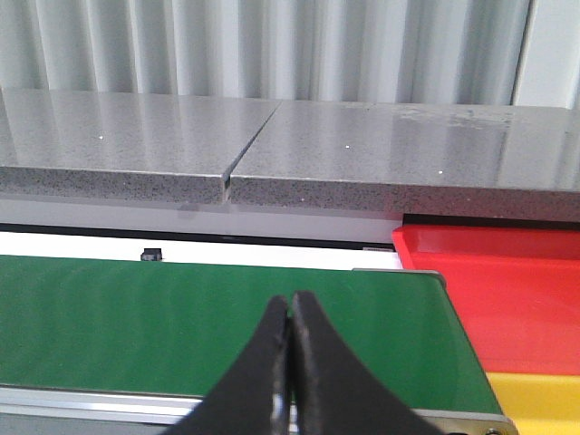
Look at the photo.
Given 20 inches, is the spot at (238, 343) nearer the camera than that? Yes.
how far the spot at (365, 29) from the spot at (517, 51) About 13.7 inches.
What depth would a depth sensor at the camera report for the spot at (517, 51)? About 40.5 inches.
